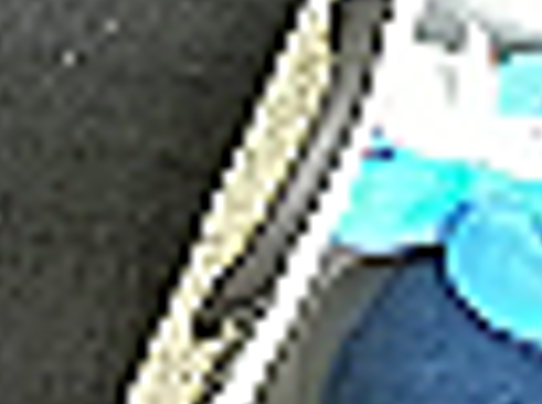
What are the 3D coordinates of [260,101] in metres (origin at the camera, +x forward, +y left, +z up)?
(0.530, 0.005, 0.056)

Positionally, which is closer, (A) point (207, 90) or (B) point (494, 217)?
(B) point (494, 217)

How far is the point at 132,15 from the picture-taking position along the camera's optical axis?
0.518 meters

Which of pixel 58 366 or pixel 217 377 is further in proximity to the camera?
pixel 58 366

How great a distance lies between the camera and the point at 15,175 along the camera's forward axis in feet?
1.612

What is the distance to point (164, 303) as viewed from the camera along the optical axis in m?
0.502

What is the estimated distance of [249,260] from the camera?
12.88 inches

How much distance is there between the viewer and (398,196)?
0.431m

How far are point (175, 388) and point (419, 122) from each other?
157 mm

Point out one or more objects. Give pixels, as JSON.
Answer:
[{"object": "basket", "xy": [249, 207]}]

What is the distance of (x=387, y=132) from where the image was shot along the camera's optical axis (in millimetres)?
417

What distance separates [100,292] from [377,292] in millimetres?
143

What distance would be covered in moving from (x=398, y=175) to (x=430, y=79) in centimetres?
4.5

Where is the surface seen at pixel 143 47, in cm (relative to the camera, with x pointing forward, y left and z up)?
(51.7, 6.8, 8.3)

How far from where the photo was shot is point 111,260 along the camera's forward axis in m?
0.498

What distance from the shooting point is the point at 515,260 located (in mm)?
399

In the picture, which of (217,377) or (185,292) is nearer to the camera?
(217,377)

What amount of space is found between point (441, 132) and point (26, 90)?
217 millimetres
